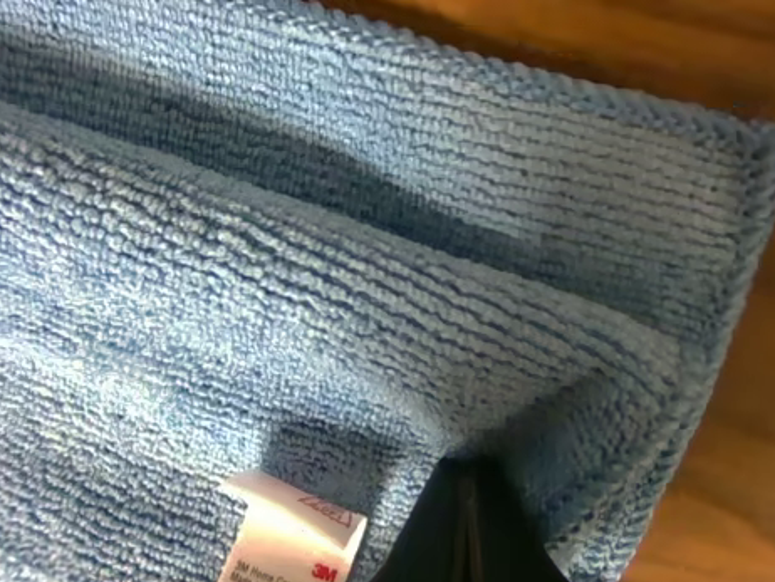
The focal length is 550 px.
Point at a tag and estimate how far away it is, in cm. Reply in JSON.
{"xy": [287, 567], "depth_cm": 10.1}
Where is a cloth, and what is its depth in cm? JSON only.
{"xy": [336, 252], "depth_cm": 8.1}
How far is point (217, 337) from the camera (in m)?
0.089
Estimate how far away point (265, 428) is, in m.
0.096
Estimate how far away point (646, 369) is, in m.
0.080
